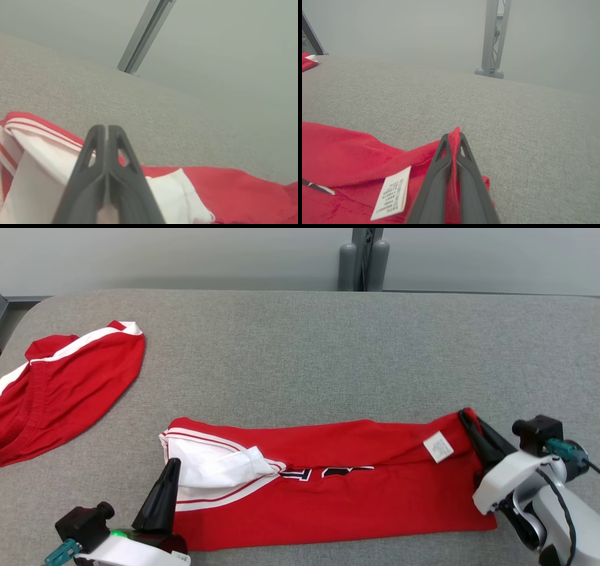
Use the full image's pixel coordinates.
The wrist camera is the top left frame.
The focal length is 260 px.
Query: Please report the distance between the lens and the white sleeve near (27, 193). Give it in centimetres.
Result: 15.3 cm
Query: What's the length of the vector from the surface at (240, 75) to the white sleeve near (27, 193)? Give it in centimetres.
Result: 89.6 cm
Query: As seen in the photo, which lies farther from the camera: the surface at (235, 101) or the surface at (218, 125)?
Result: the surface at (235, 101)
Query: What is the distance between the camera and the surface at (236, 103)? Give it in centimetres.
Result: 101.1 cm
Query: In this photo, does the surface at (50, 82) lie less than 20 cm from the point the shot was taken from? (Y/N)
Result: N
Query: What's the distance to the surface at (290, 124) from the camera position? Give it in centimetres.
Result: 117.1 cm
